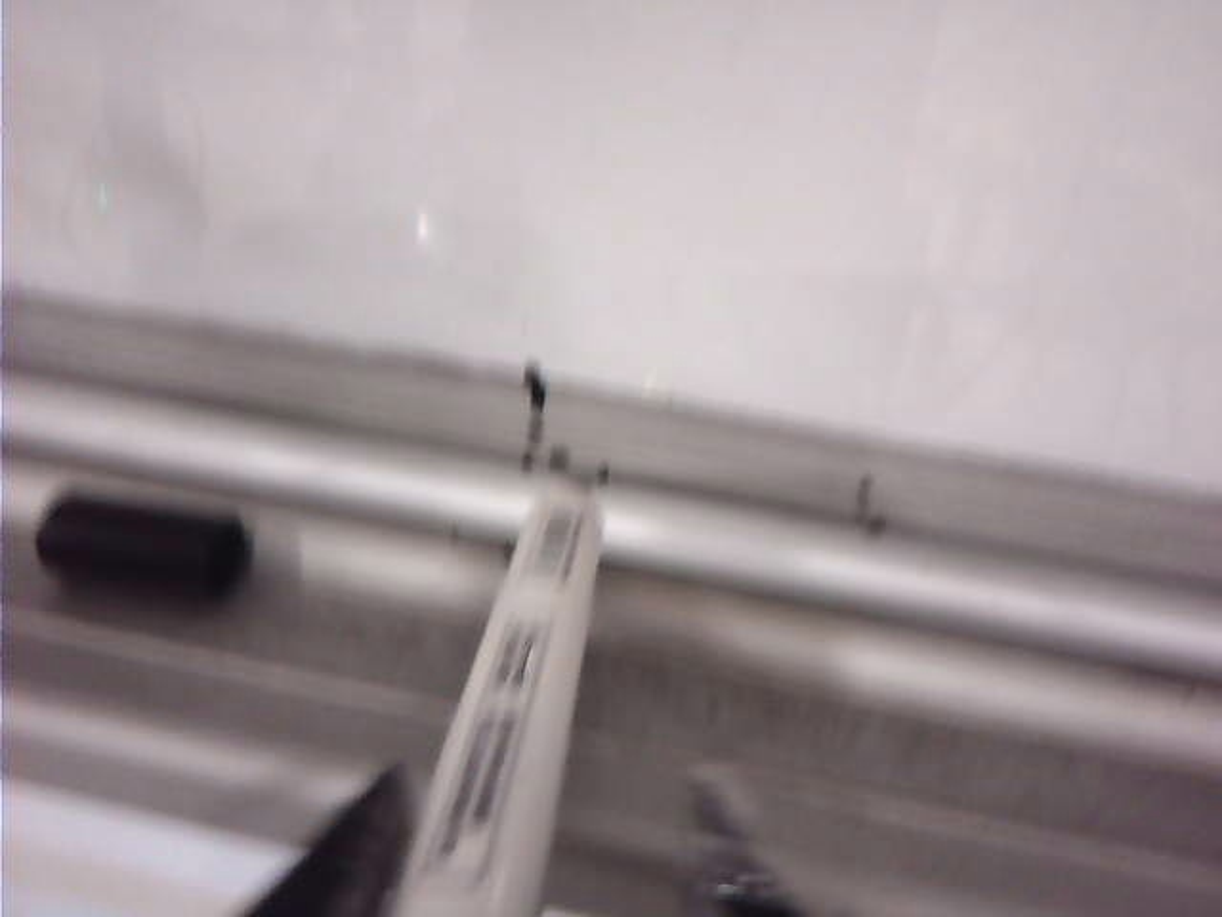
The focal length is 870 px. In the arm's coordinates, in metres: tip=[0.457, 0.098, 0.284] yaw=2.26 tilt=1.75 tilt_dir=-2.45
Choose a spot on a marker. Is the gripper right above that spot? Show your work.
Marker: pixel (518, 709)
Spot straight below the gripper: (540, 793)
Error right in the image ≈ -0.005 m
Error up in the image ≈ 0.013 m
Image right, in the arm's axes = (cos(yaw), sin(yaw)) = (cos(2.26), sin(2.26)) = (-0.636, 0.772)
Image up, in the arm's axes = (-sin(yaw), cos(yaw)) = (-0.772, -0.636)
Move = error right × image right + error up × image up = -0.005 × (-0.636, 0.772) + 0.013 × (-0.772, -0.636) = (-0.007, -0.012) m
New position = tip + move = (0.457, 0.098) + (-0.007, -0.012) = (0.450, 0.086) m
Length of the move = √((-0.007)² + (-0.012)²) = 0.014 m
Lined up (within 0.02 m)? 0.014 < 0.02, so yes
